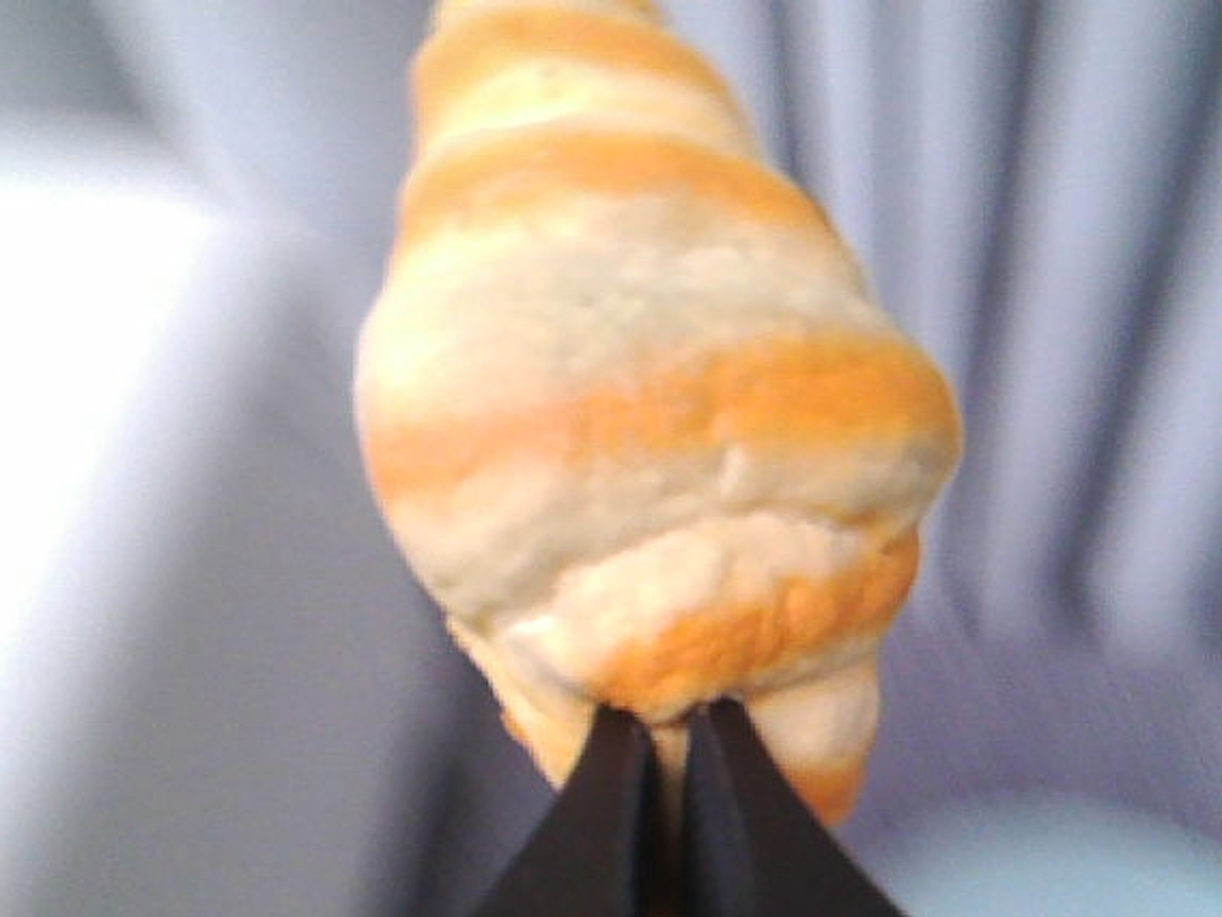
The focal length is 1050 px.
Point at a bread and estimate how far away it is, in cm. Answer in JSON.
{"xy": [661, 450], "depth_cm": 11.3}
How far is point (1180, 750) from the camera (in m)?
0.418
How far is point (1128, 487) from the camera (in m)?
0.451
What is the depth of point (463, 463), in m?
0.116
